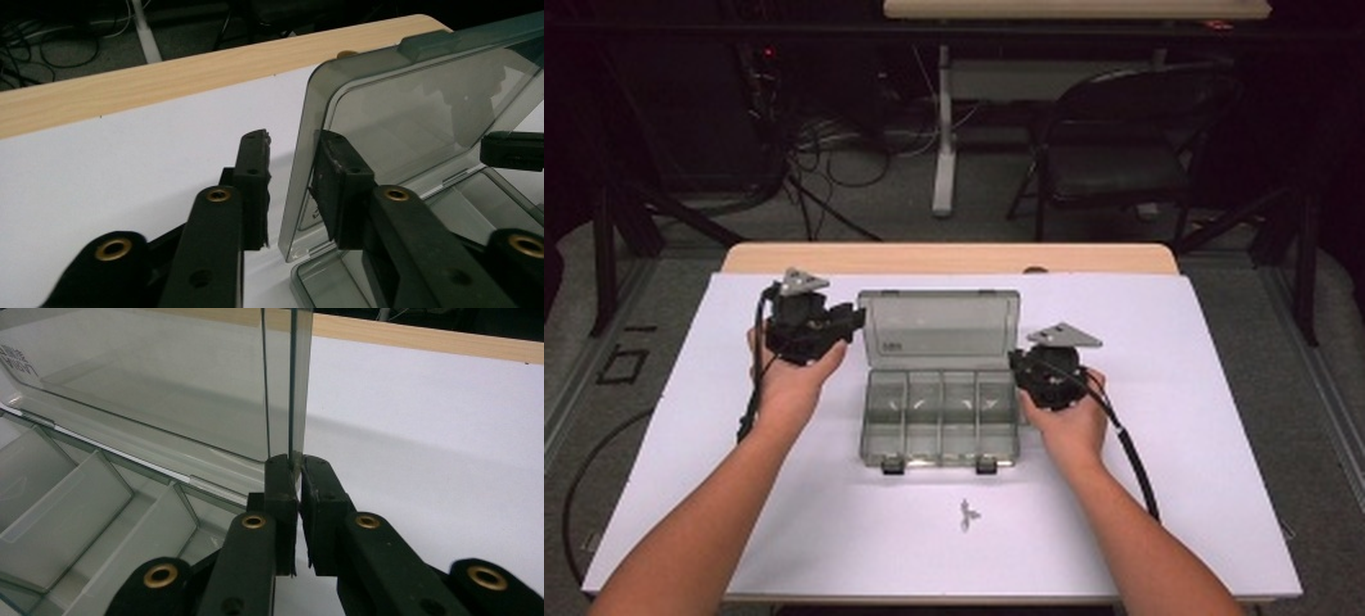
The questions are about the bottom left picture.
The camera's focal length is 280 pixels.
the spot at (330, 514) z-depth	3 in.
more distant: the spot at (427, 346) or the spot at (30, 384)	The spot at (427, 346).
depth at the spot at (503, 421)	7 in.
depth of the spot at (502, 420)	7 in.
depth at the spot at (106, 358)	4 in.
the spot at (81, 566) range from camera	6 in.
